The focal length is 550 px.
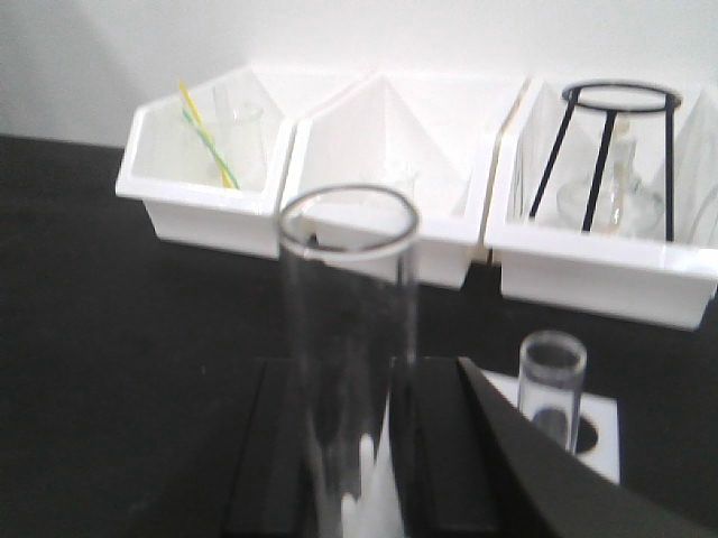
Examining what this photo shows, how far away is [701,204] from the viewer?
41.4cm

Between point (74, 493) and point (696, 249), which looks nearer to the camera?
point (74, 493)

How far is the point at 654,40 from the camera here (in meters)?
0.489

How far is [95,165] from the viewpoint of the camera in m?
0.700

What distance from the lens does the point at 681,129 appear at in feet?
1.631

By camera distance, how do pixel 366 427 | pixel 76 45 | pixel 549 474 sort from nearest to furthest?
pixel 549 474 → pixel 366 427 → pixel 76 45

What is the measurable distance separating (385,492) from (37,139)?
0.865 m

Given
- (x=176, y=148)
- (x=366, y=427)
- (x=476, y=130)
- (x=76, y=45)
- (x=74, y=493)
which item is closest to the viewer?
(x=366, y=427)

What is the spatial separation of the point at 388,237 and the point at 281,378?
32 millimetres

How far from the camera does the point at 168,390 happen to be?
1.126 feet

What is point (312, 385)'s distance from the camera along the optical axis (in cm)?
9.3

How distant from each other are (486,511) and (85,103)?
810 millimetres

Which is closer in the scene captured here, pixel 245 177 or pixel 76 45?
pixel 245 177

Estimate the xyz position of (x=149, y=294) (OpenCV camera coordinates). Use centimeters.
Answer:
(-16.4, 3.5, 43.8)

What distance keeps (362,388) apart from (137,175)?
440 millimetres

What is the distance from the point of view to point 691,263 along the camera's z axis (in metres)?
0.335

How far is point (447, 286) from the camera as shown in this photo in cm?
43.1

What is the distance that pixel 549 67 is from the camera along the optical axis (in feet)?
1.736

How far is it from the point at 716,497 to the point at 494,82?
15.64 inches

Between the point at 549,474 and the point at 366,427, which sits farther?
the point at 366,427

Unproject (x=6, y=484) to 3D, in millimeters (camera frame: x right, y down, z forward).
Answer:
(-181, 122, 287)

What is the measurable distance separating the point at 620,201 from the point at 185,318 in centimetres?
33.6

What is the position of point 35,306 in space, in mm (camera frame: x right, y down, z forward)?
(-248, 44, 431)
